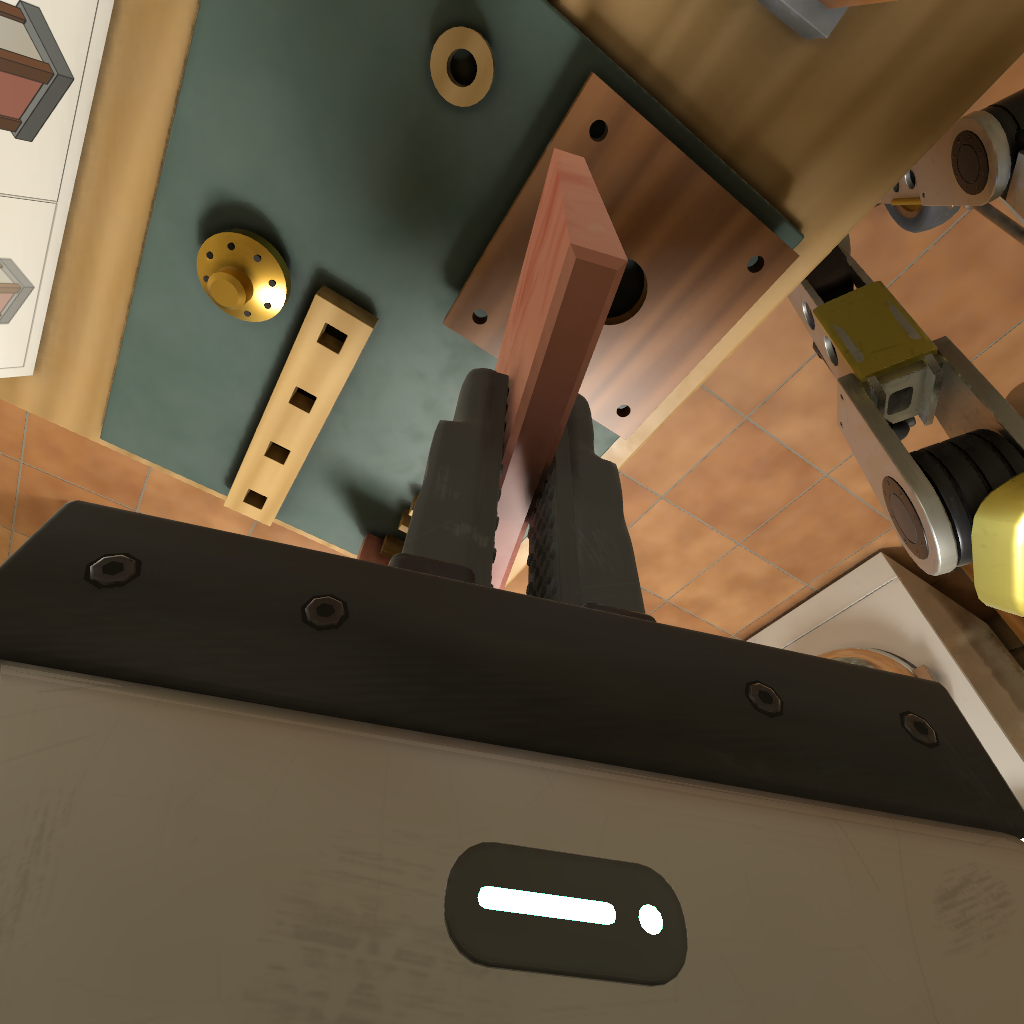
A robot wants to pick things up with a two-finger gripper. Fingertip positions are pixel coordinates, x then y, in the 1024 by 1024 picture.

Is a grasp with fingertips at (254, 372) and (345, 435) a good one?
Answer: Yes

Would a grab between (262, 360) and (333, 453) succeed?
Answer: Yes

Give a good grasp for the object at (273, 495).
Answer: [[255, 396], [334, 437]]

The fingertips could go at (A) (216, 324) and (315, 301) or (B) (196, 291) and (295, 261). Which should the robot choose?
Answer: B

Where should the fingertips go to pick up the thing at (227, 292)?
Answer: [[190, 283], [300, 268]]

